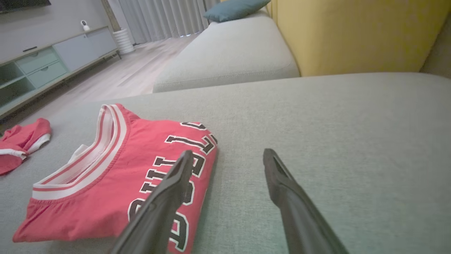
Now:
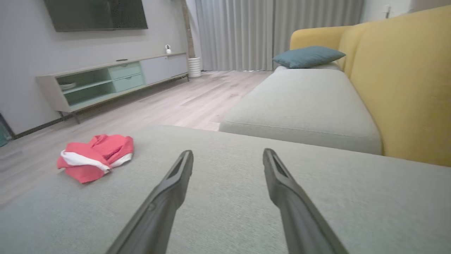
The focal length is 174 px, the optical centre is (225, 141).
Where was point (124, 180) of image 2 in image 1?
[44, 159]
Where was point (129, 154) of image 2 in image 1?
[46, 135]
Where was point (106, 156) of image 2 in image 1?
[21, 144]
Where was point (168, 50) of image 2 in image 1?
[85, 27]
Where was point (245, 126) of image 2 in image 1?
[176, 84]
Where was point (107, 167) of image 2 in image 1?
[22, 152]
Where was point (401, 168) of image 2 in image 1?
[301, 80]
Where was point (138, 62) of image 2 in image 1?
[52, 47]
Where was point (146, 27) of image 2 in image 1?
[48, 3]
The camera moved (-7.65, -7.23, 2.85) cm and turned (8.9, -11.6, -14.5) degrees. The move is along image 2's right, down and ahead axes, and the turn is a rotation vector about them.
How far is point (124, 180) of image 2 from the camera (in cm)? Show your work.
Match in image 1: (44, 159)
Lens distortion: too large to triangulate
Depth by eye ≈ 35.9 cm
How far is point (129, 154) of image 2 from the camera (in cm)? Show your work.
Match in image 1: (46, 135)
Lens distortion: too large to triangulate
Depth by eye ≈ 42.1 cm
